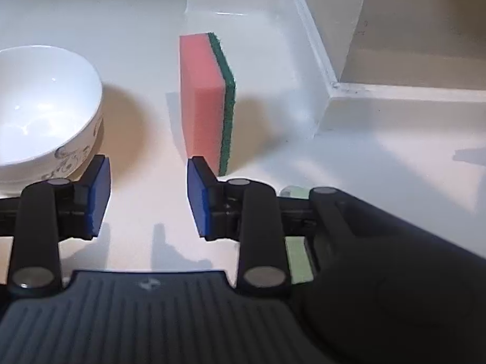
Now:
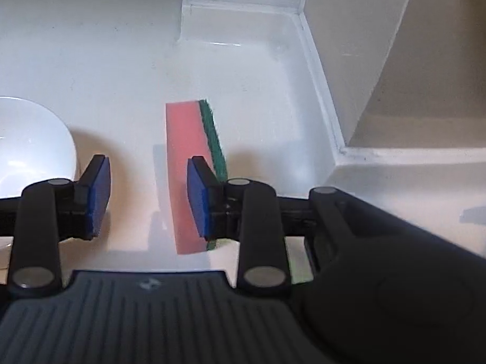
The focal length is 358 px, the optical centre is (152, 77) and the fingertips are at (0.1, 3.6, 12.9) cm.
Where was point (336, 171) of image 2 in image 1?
[331, 103]
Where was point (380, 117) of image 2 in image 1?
[366, 50]
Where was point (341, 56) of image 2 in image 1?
[328, 7]
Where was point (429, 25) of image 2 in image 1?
out of view
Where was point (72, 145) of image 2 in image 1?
[99, 87]
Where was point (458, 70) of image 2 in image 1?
[429, 5]
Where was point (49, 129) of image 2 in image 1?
[78, 70]
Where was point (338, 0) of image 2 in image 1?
out of view
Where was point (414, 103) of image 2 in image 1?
[394, 36]
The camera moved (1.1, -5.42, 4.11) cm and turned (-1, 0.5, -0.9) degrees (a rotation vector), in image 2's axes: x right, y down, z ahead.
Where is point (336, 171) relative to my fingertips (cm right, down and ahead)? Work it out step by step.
Match in image 1: (331, 103)
Lens distortion: too large to triangulate
Depth ≈ 25.6 cm
Right of the camera ≈ 15.0 cm
Down from the camera ≈ 7.6 cm
Offset = (right, down, depth) − fingertips = (15.0, 7.6, 25.6) − (0.1, 3.6, 12.9) = (14.9, 4.0, 12.7) cm
Is that point where the fingertips would close? no
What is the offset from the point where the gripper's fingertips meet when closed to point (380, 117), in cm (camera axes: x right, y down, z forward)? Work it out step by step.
Match in image 1: (366, 50)
Lens distortion: too large to triangulate
Depth ≈ 22.5 cm
Right of the camera ≈ 16.9 cm
Down from the camera ≈ 2.9 cm
Offset = (right, down, depth) − fingertips = (16.9, 2.9, 22.5) − (0.1, 3.6, 12.9) = (16.8, -0.7, 9.6) cm
Is that point where the fingertips would close? no
